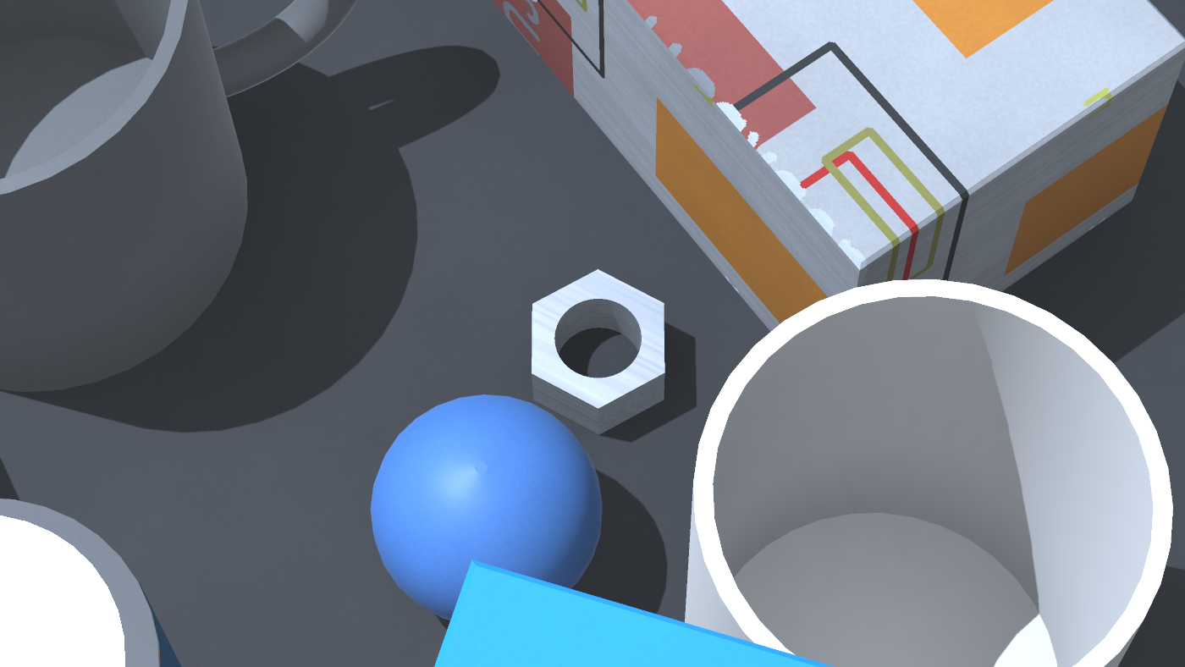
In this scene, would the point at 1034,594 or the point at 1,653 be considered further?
the point at 1034,594

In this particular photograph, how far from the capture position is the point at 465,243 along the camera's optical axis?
0.54m

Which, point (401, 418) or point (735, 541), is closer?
point (735, 541)

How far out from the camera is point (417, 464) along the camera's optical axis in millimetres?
481

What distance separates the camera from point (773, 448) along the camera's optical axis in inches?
18.22

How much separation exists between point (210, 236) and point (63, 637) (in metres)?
0.16

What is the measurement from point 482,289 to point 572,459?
6.4 centimetres

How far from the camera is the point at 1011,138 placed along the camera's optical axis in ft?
1.57

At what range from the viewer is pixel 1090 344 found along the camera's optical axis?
42.1 centimetres

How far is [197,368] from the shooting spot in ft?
1.75

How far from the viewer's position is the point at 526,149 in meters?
0.55

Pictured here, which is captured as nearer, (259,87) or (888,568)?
(888,568)

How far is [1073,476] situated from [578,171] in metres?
0.14

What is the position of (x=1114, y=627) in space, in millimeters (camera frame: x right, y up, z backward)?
(78, -44, -402)

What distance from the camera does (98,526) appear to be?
20.42 inches

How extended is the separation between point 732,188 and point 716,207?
0.01m

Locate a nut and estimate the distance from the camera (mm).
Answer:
(593,311), 528 mm

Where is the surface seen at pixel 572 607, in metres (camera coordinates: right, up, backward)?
(-0.002, -0.031, -0.301)
